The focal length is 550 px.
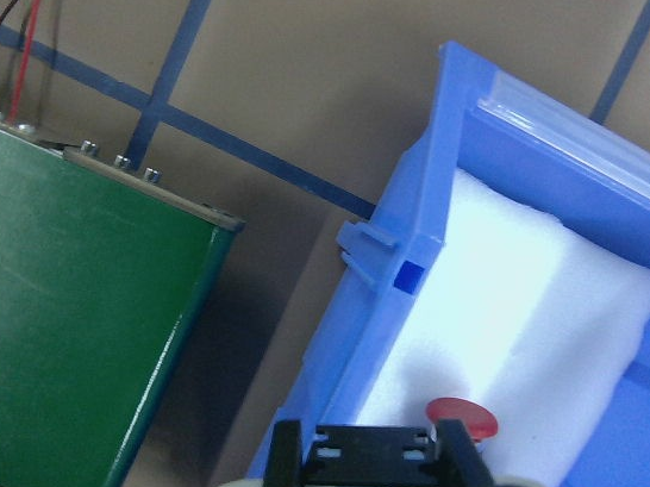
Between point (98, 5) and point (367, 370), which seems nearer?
point (367, 370)

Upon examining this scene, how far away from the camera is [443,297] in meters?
0.311

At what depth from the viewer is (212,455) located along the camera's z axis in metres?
0.333

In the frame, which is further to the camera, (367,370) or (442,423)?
(367,370)

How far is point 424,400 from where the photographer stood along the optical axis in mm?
319

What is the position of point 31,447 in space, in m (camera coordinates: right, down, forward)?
(-0.133, 0.092, 0.249)

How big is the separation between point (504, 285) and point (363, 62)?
0.149 meters

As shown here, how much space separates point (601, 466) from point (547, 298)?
0.335 ft

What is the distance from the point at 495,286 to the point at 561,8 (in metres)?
0.167

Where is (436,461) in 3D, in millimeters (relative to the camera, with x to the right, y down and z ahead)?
(29, 58, 145)

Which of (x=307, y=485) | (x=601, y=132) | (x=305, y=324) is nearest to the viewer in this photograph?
(x=307, y=485)

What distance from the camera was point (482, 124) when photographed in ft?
0.868

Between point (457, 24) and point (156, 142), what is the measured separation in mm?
183

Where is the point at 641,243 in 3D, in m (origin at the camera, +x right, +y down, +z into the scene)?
(0.176, 0.000, 0.307)

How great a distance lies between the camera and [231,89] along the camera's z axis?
30.9 centimetres

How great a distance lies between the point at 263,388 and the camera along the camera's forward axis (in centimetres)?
33.1

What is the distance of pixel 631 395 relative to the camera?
31.7 centimetres

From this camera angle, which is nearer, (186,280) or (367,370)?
(367,370)

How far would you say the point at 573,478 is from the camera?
1.080 ft

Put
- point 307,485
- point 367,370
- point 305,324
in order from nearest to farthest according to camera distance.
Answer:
point 307,485 < point 367,370 < point 305,324

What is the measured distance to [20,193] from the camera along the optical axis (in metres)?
0.236

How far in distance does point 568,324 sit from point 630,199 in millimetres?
83

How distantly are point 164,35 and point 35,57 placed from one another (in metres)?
0.069
